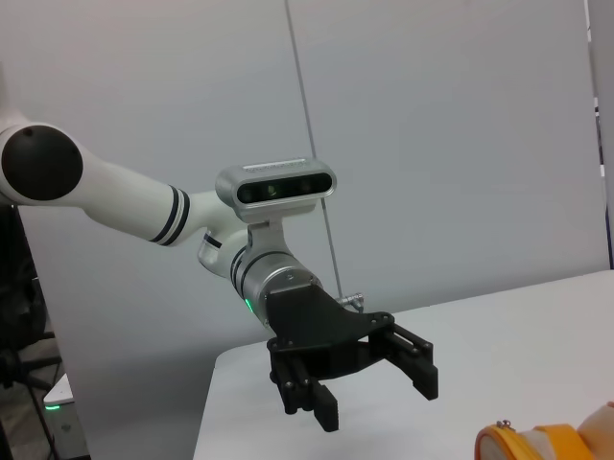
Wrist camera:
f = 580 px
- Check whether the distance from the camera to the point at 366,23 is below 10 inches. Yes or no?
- no
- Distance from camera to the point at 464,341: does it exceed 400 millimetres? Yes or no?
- yes
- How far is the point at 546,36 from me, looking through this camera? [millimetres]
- 804 millimetres or so.
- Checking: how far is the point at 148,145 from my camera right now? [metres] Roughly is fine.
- The point at 148,145 sits about 0.80 metres away.
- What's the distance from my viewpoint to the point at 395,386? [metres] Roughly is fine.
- Close to 0.63 metres.
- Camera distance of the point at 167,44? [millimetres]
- Close to 775 millimetres.
